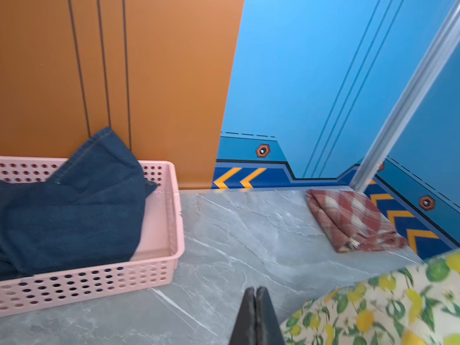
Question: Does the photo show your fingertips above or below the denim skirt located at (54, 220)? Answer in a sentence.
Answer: In the photo, the fingertips are below the denim skirt located at (54, 220).

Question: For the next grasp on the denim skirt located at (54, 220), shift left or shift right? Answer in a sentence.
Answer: Measured against the claw, the denim skirt located at (54, 220) lies left.

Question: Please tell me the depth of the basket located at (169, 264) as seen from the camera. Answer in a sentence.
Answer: From where the picture was taken, the basket located at (169, 264) is about 34.8 cm away.

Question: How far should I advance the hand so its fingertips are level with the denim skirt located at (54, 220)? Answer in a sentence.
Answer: Along the tool axis, the denim skirt located at (54, 220) sits beyond the tool tip by 23.0 cm.

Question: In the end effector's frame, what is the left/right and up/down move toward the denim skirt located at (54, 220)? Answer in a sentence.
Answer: Aligning the claw with the denim skirt located at (54, 220) in the tool frame takes 32.6 cm left and 13.4 cm down.

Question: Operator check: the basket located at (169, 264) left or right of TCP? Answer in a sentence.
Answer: With respect to the fingers, the basket located at (169, 264) is located on the left.

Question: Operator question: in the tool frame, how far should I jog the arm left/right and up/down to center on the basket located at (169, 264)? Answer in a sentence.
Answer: Aligning the claw with the basket located at (169, 264) in the tool frame takes 13.6 cm left and 18.8 cm down.

